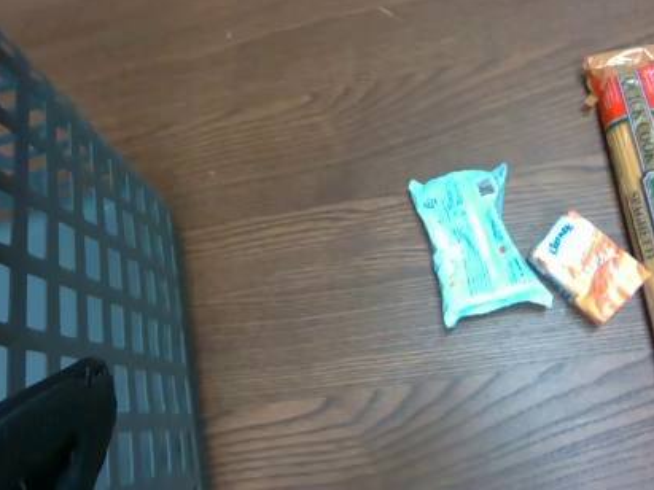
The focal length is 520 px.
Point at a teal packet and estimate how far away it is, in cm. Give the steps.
Pixel: (489, 280)
Endpoints: (461, 172), (498, 309)
Span in pixels = sqrt((498 - 461)**2 + (309 - 172)**2) = 142 px
Real span ~ 11.7 cm
Distance = focal length * real span / span in pixels = 520 * 11.7 / 142 = 42.8 cm
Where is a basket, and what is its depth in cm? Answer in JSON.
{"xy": [24, 253], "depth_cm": 23.7}
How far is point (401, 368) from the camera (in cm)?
40.6
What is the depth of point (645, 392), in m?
0.373
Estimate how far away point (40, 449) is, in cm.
7.4
